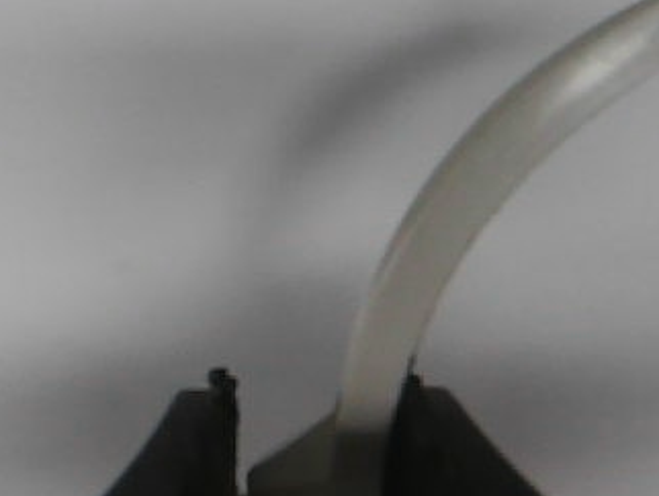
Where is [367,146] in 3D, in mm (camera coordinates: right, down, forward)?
(8, -21, 204)

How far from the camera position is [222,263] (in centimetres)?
20.2

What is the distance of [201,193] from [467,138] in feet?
0.32

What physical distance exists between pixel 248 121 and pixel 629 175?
0.08 meters

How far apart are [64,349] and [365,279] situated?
0.06 m

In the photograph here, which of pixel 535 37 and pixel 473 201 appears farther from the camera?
pixel 535 37

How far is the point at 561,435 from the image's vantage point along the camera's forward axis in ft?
0.70

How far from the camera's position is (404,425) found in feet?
0.38

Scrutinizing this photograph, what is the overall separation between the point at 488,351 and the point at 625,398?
31 mm

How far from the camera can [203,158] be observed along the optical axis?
0.20m

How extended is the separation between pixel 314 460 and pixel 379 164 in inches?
3.58

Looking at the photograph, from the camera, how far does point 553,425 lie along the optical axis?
0.21 metres

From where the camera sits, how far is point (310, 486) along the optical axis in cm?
12.5

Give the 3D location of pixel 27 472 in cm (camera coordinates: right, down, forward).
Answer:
(-6.0, 4.5, 20.1)

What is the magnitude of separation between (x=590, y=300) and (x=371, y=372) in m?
0.11

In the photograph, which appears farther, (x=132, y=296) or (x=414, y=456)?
(x=132, y=296)

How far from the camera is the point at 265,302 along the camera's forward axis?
20.4 centimetres

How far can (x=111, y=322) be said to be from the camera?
7.90 inches

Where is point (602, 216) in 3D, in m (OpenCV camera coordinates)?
(0.057, -0.007, 0.211)

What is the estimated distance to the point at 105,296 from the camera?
7.88 inches

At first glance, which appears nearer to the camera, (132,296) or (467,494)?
(467,494)
